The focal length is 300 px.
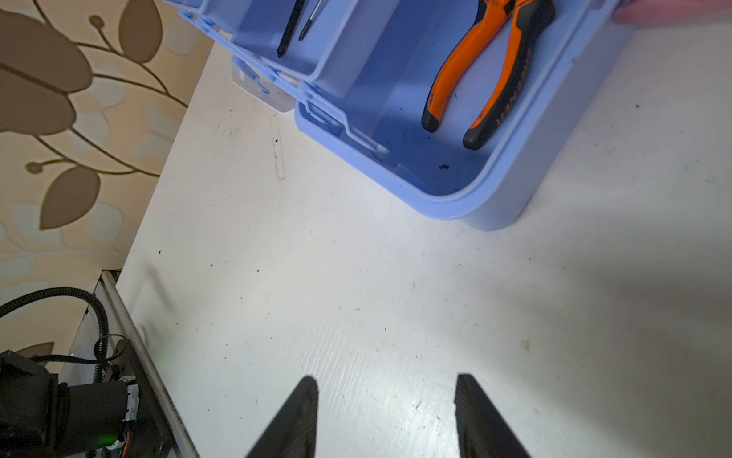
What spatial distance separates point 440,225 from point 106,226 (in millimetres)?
646

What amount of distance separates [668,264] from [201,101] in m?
0.582

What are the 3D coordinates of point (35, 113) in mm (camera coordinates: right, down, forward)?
(-494, -163, 480)

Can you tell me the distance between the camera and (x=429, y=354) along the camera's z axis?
0.591 ft

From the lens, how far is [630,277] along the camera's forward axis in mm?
131

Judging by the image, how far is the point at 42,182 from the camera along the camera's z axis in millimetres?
505

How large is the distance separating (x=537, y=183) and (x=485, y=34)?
0.100m

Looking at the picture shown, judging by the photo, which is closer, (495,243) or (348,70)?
(348,70)

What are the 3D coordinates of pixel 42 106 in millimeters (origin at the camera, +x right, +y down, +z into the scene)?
(-487, -174, 482)

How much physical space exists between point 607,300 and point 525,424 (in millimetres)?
69

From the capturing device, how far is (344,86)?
14.8 centimetres

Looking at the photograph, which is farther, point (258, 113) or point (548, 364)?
point (258, 113)

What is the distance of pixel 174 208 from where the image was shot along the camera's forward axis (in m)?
0.463

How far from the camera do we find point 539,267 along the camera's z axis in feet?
0.505

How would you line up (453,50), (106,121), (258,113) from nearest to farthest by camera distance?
(453,50)
(258,113)
(106,121)

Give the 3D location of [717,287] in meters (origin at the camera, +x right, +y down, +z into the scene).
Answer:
(0.145, 0.023, 0.114)

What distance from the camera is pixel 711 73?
0.126 metres

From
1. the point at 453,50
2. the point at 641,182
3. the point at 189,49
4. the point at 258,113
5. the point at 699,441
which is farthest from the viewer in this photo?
the point at 189,49

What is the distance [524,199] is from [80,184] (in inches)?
26.93

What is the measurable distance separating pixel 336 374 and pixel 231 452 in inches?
5.19

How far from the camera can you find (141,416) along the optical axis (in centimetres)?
35.3

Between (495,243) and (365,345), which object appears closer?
(495,243)

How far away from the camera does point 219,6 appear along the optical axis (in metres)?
0.170
